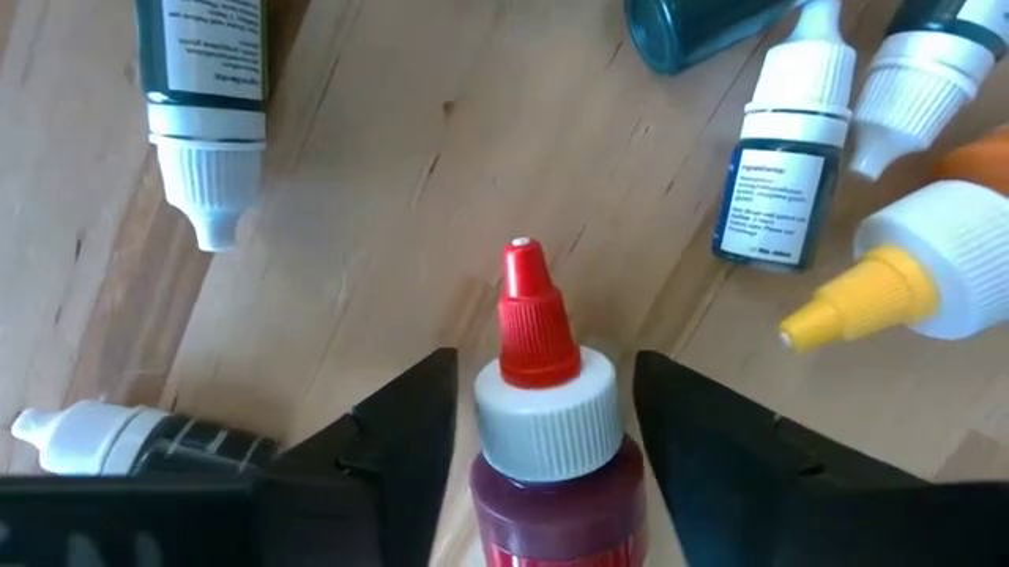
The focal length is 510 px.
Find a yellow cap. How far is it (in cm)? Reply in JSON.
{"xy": [880, 296], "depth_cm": 9.1}
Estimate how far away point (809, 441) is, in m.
0.067
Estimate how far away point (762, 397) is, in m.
0.122
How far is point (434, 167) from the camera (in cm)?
10.2
